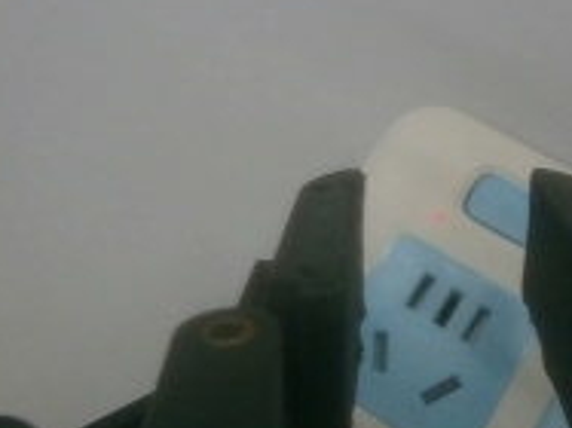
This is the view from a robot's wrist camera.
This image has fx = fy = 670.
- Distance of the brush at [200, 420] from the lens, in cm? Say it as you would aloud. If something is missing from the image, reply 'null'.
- null
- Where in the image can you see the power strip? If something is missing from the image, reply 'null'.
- [429, 151]
